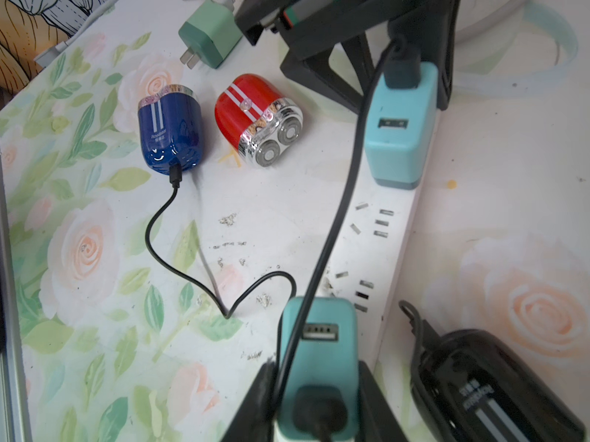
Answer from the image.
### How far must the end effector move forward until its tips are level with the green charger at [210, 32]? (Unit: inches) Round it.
It's 9 inches.

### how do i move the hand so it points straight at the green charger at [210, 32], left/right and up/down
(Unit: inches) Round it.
Adjust 4 inches to the left and 6 inches up.

